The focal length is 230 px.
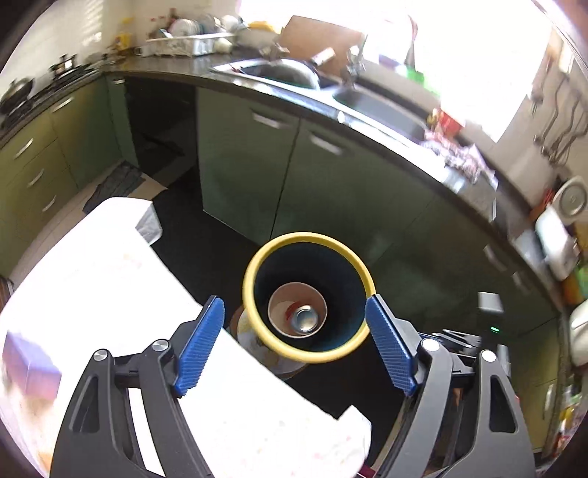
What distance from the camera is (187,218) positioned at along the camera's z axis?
1135mm

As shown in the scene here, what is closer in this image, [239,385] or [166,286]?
[239,385]

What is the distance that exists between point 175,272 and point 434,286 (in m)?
1.106

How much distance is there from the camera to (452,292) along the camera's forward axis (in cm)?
67.5

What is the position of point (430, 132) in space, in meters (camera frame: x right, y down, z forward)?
(0.512, -0.407, 0.646)

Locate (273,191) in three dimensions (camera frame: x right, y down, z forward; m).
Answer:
(-0.064, -0.180, 0.780)

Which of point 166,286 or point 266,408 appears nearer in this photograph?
point 266,408

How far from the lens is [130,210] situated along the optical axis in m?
0.361

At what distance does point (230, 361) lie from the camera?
240mm

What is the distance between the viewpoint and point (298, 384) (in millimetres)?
811

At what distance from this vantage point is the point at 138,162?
44.72 inches

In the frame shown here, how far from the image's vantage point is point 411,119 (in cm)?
70.5

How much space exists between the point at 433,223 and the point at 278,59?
2.997ft

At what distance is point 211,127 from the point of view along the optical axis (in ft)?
2.262

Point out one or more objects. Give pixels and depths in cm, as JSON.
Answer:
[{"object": "sink", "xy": [279, 70], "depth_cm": 61.1}, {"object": "metal can", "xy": [303, 320], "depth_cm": 46.1}, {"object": "paper cup", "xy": [283, 298], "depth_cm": 50.3}, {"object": "white-clothed table", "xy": [110, 279], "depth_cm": 24.8}]

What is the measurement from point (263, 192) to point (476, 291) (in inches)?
34.49

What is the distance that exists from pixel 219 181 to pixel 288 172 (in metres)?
0.356

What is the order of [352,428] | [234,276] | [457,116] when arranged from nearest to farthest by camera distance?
[352,428] → [457,116] → [234,276]
